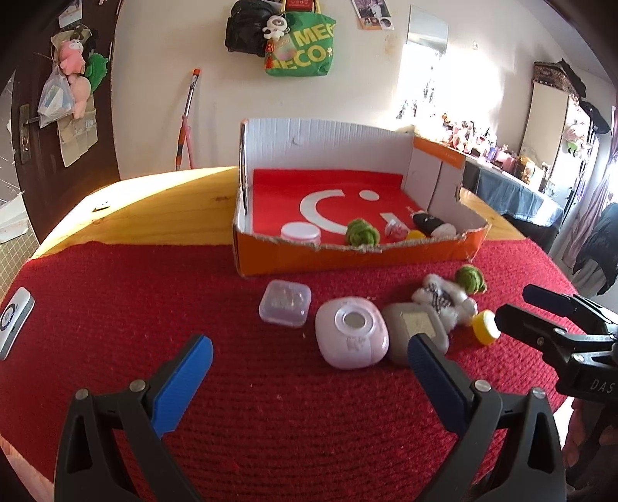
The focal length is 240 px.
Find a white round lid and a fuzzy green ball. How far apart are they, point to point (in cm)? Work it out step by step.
White round lid: pixel (294, 231), depth ≈ 22.5 cm
Fuzzy green ball: pixel (361, 234), depth ≈ 21.9 cm
Gap across the image ≈ 6.3 cm
Depth gap = 22.5 - 21.9 = 0.6 cm
Straight-line distance = sqrt(gap across the image^2 + depth gap^2) = sqrt(6.3^2 + 0.6^2) = 6.3 cm
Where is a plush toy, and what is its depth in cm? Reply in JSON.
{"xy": [447, 297], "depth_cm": 18.3}
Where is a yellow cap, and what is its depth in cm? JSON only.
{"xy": [486, 330], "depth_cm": 15.0}
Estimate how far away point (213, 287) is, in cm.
18.6
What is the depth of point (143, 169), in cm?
112.2
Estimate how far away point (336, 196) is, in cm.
34.0
